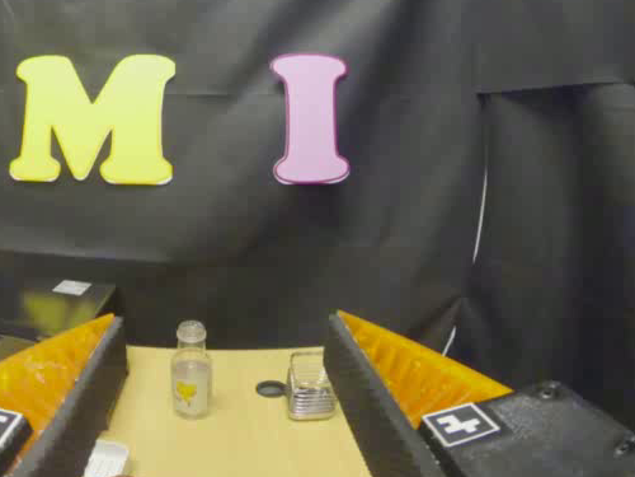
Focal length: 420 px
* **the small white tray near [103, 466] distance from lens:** 39.4 centimeters.
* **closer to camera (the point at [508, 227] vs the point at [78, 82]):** The point at [78, 82].
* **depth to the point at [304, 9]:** 74.8 centimeters.
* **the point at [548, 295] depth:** 75.5 centimeters.
